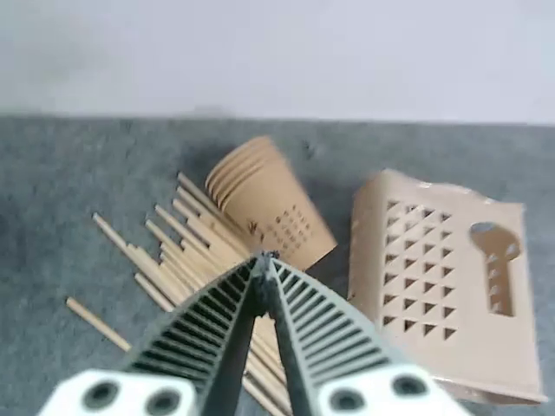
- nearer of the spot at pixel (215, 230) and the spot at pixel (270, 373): the spot at pixel (270, 373)
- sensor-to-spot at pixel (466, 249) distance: 0.317 m
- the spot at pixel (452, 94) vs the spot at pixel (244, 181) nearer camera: the spot at pixel (244, 181)
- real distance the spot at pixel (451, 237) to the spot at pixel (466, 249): 0.014 m
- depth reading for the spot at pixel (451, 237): 0.318 m
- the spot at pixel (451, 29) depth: 0.370 m
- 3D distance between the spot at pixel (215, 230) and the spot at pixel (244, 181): 0.066 m
